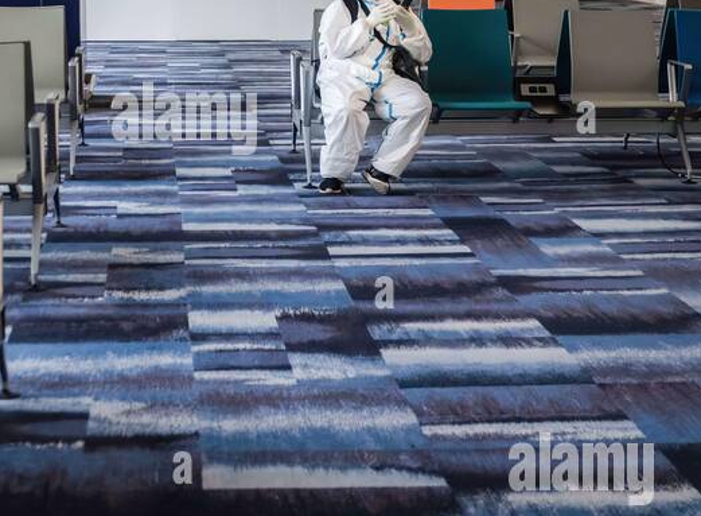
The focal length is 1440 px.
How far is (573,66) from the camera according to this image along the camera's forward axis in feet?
31.2

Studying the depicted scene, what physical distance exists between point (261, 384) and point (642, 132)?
195 inches

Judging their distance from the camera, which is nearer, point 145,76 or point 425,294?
point 425,294

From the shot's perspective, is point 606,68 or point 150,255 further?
point 606,68

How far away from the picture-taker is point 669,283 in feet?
22.4

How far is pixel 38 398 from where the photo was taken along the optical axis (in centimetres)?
491

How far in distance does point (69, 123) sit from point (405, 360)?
558 centimetres

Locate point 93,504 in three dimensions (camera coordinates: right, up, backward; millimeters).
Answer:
(-721, -692, -4025)

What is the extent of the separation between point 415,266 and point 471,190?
221 centimetres

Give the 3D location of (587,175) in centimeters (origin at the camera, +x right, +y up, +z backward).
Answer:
(155, 55, -974)

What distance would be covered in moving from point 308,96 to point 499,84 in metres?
1.30

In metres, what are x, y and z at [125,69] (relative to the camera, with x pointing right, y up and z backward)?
(-2.56, 2.15, -16.24)

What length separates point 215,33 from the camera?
66.0 ft

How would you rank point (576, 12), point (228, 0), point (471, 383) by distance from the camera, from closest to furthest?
1. point (471, 383)
2. point (576, 12)
3. point (228, 0)

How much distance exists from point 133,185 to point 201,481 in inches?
203

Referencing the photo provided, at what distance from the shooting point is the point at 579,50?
9.53 metres

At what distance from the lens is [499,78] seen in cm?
962

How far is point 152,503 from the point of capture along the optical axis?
406 centimetres

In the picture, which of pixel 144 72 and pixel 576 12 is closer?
pixel 576 12

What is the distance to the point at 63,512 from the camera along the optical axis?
396 cm

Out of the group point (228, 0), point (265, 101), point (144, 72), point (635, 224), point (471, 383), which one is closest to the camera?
point (471, 383)

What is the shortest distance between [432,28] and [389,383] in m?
4.90

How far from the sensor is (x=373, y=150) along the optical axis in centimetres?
1044
